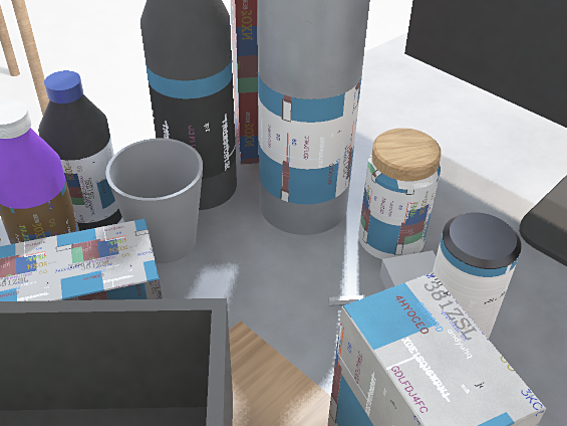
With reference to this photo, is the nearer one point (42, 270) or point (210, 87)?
point (42, 270)

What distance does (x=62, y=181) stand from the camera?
1.797 feet

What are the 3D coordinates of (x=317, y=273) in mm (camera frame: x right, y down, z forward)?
(31, 55, 627)

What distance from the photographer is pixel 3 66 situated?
205.8 cm

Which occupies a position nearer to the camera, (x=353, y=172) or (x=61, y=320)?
(x=61, y=320)

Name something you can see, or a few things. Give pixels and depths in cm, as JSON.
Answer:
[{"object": "jar", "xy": [398, 193], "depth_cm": 57.4}, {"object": "cup", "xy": [157, 179], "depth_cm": 64.2}]

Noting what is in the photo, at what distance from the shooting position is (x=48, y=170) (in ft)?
1.733

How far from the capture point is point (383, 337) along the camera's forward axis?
1.256ft

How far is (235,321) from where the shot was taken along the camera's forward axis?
0.587 m

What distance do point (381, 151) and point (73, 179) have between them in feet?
0.886

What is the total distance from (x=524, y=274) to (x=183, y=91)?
0.344 metres

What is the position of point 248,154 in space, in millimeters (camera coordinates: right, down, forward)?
(-37, -62, 726)

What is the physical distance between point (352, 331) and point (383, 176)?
0.211 meters

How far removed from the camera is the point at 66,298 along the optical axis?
499 millimetres

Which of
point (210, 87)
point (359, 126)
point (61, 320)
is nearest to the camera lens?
point (61, 320)

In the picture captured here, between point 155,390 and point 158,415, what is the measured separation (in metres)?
0.025

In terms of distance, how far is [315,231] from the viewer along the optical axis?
2.166 ft

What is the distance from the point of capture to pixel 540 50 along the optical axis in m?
0.636
